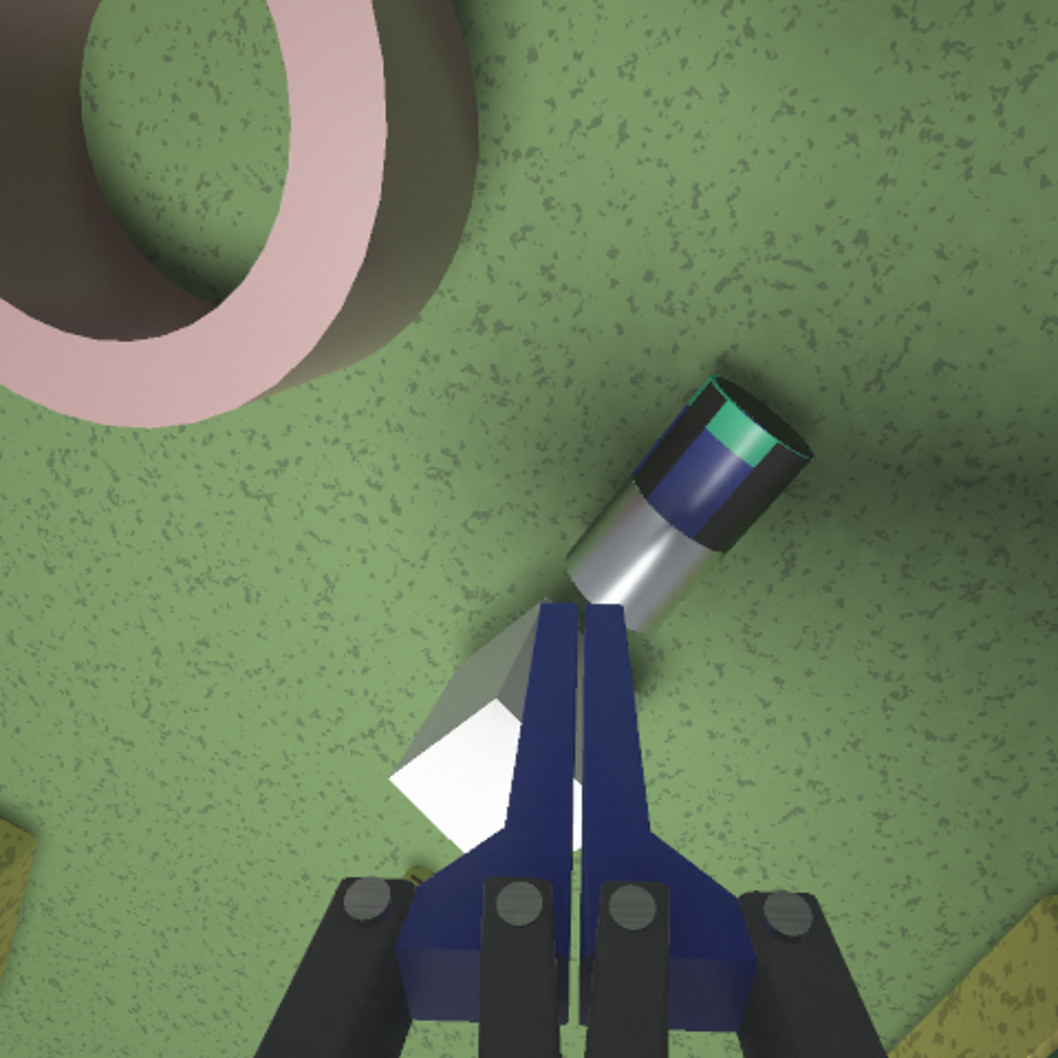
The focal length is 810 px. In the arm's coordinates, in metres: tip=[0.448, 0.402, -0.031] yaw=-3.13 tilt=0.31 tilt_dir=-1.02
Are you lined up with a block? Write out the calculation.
Block: at (481, 739)
Going straight down, the gripper lands at: (616, 543)
Gap right in the image: about -0.022 m
Gap up in the image: about -0.035 m
Image right, in the arm's axes = (cos(yaw), sin(yaw)) = (cos(-3.13), sin(-3.13)) = (-1.000, -0.012)
Image up, in the arm's axes = (-sin(yaw), cos(yaw)) = (0.012, -1.000)
Move = gap right * image right + gap up * image up = -0.022 * (-1.000, -0.012) + (-0.035) * (0.012, -1.000) = (0.022, 0.035) m
Target = tip + move = (0.448, 0.402) + (0.022, 0.035) = (0.470, 0.437) m
Distance to move = sqrt(0.022^2 + 0.035^2) = 0.041 m
Lined up (within 0.02 m)? 0.041 >= 0.02, so no
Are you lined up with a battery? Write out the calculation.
Battery: at (686, 503)
Going straight down, the gripper lands at: (616, 543)
Gap right in the image: about 0.014 m
Gap up in the image: about 0.010 m
Image right, in the arm's axes = (cos(yaw), sin(yaw)) = (cos(-3.13), sin(-3.13)) = (-1.000, -0.012)
Image up, in the arm's axes = (-sin(yaw), cos(yaw)) = (0.012, -1.000)
Move = gap right * image right + gap up * image up = 0.014 * (-1.000, -0.012) + 0.010 * (0.012, -1.000) = (-0.014, -0.010) m
Target = tip + move = (0.448, 0.402) + (-0.014, -0.010) = (0.434, 0.392) m
Distance to move = sqrt((-0.014)^2 + (-0.010)^2) = 0.017 m
Lined up (within 0.02 m)? 0.017 < 0.02, so yes
